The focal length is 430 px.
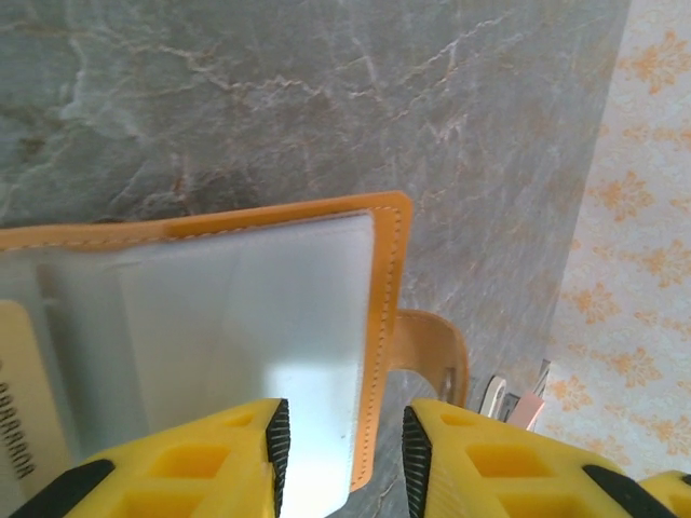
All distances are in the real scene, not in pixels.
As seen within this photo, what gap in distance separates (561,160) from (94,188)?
360 mm

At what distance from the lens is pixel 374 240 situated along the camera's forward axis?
10.3 centimetres

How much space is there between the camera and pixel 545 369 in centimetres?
59.3

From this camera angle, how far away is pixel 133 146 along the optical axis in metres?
0.08

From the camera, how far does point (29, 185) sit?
0.226 ft

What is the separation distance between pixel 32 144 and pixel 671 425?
0.67 metres

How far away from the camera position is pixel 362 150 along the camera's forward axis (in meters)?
0.14

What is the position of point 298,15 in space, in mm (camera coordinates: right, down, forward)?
(-10, -59, 102)

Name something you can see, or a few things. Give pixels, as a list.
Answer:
- tan card (13, 426)

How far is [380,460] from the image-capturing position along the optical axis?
0.21 meters

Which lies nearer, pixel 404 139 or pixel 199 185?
pixel 199 185

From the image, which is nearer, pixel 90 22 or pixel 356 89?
pixel 90 22

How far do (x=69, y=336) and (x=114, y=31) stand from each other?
52 mm

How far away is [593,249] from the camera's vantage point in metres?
0.52

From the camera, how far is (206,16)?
8.4cm

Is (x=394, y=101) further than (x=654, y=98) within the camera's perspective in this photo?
No

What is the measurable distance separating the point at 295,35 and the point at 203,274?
0.210ft

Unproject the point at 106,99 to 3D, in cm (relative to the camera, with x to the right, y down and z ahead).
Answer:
(-4.1, -2.8, 7.4)
